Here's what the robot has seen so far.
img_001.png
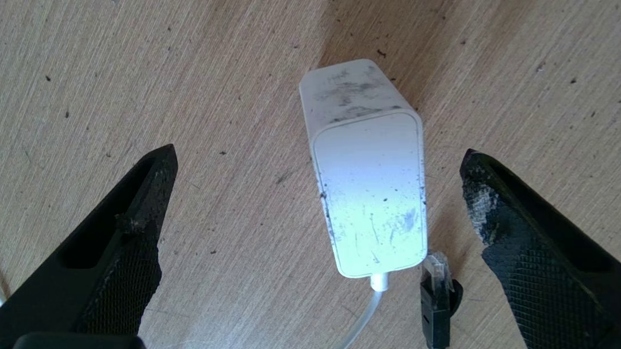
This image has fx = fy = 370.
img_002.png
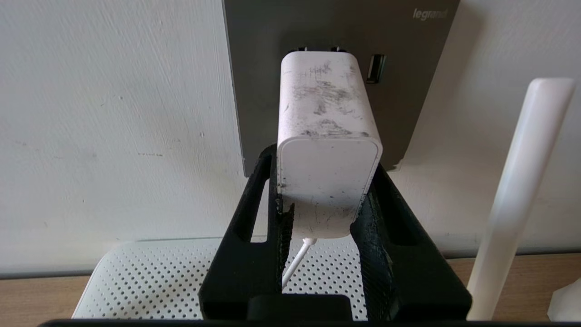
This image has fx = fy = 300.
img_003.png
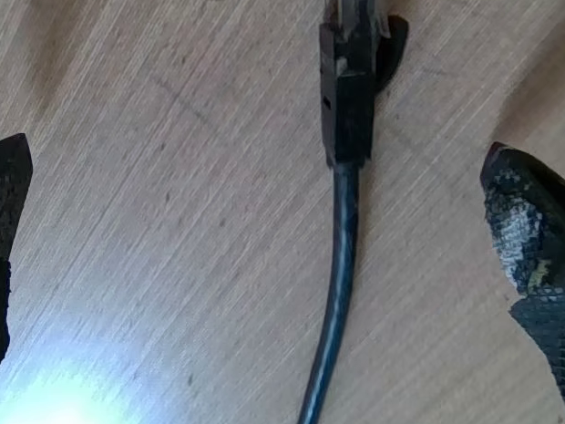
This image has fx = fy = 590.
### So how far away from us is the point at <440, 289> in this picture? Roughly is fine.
16 cm.

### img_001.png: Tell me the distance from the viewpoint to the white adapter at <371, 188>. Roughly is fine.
10 cm.

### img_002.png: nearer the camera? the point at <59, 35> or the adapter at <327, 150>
The adapter at <327, 150>.

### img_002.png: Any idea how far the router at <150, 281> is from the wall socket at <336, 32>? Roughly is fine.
18 cm.

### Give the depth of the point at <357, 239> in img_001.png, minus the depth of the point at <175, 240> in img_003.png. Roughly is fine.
-4 cm.

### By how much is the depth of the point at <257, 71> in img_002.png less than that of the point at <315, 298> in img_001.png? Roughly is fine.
5 cm.

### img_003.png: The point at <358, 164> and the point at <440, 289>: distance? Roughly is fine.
5 cm.

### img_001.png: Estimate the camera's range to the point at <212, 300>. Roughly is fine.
17 cm.

